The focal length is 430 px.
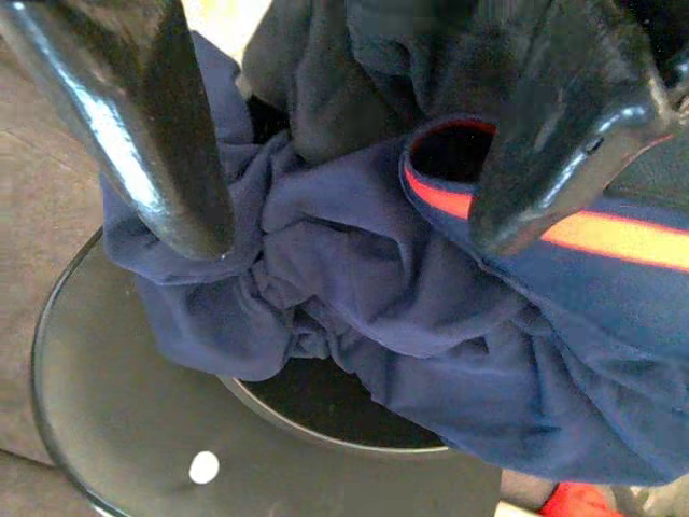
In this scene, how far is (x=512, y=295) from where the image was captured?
0.574 ft

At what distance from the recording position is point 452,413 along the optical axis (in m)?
0.25

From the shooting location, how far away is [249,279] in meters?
0.23

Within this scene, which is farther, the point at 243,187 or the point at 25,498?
the point at 25,498

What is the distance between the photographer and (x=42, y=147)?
21.22 inches

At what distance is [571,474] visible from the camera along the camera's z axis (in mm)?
220

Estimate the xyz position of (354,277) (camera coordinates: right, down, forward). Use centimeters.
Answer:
(0.5, 0.6, 20.6)

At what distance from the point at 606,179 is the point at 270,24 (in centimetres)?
16.3

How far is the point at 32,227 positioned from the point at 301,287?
42.8 centimetres

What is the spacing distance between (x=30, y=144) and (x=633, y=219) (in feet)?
2.12

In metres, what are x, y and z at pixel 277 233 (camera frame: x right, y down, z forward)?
(-0.034, -0.016, 0.216)

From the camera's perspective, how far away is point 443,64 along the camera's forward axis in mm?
154

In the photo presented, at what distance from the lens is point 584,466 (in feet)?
0.71

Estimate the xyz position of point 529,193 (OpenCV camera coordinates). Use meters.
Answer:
(0.033, -0.013, 0.076)

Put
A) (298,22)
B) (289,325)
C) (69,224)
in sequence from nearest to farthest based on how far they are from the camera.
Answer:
(298,22)
(289,325)
(69,224)

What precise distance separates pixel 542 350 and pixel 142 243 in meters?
0.19

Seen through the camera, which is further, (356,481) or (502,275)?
(356,481)

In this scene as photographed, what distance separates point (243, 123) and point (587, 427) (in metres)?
0.22

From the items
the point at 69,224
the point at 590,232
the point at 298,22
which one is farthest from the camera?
the point at 69,224

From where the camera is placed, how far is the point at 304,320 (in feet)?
0.93

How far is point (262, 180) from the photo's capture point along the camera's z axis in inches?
8.06

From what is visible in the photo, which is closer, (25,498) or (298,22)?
(298,22)

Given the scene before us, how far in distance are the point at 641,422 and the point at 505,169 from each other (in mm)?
173
